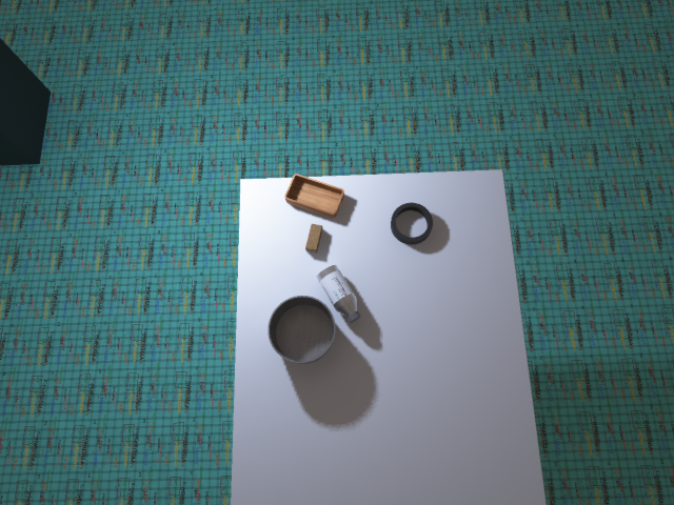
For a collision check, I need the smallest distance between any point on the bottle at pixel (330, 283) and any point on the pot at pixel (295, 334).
0.016 meters
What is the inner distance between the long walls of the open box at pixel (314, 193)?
0.062 meters
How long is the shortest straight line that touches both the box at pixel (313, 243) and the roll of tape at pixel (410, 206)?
0.161 meters
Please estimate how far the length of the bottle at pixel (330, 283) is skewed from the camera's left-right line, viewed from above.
60°
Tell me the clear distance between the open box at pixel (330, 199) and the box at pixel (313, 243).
0.032 meters
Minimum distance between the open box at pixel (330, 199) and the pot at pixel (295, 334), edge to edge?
0.212 meters
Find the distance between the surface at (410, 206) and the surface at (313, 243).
0.244 meters
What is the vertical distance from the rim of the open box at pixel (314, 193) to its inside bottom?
0.022 meters
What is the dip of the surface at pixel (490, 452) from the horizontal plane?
0°
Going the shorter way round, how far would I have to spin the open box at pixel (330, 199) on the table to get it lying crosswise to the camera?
20°
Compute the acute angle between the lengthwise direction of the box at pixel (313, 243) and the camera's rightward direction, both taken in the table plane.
78°
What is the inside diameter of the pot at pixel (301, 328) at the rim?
0.138 meters
